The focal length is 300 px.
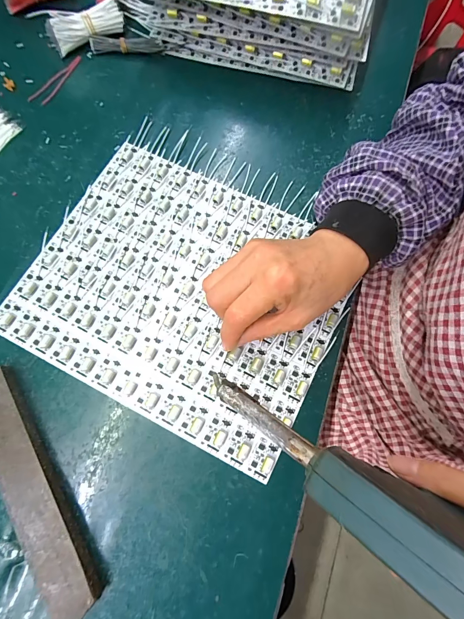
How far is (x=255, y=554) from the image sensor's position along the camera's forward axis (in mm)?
222

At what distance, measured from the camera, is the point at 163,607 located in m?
0.206

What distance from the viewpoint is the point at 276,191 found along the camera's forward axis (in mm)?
327

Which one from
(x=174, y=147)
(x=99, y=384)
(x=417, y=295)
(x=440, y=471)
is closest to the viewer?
(x=440, y=471)

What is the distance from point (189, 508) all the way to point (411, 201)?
0.300m

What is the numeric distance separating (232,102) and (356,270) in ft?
0.886

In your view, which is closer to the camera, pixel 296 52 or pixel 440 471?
pixel 440 471

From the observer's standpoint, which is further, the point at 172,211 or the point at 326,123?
the point at 326,123

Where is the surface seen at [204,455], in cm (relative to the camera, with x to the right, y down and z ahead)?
(-2.3, 12.4, 24.3)

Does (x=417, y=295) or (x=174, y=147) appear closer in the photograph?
(x=417, y=295)

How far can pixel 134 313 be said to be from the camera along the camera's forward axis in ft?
0.907

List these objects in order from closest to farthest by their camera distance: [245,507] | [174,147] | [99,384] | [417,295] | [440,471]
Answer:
[440,471] → [245,507] → [99,384] → [417,295] → [174,147]

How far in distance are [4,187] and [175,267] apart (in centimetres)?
21.1

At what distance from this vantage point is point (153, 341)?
0.270m

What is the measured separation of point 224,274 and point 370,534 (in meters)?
0.178

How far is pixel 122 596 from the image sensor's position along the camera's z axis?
0.208 m

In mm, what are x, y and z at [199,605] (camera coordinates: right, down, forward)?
(-25, 222, 208)

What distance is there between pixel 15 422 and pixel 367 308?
350 millimetres

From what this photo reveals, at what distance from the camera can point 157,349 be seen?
0.268m

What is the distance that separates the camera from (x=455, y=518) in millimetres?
151

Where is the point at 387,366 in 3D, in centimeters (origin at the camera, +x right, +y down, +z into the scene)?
(16.2, 6.1, 31.3)

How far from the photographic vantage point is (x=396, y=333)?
31.1cm

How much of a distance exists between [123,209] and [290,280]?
20.8cm
